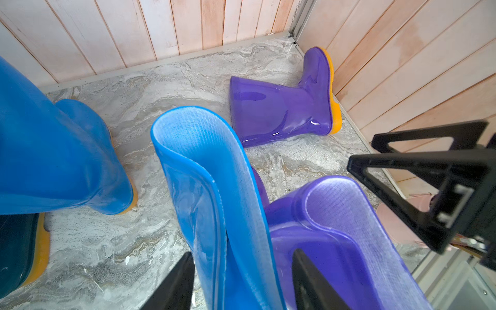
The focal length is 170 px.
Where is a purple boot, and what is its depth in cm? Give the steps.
Pixel: (276, 112)
Opposite edges: (230, 106), (331, 89)
Size in the image = sqrt((331 - 230)^2 + (106 - 89)^2) = 102 px
Actual size: about 26.6 cm
Distance = focal length * actual size / size in the image = 170 * 26.6 / 102 = 44.3 cm
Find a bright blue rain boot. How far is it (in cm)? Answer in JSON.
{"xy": [61, 167], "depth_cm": 15.1}
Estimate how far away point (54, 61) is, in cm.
35.7
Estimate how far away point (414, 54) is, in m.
0.41
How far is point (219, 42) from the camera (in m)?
0.52
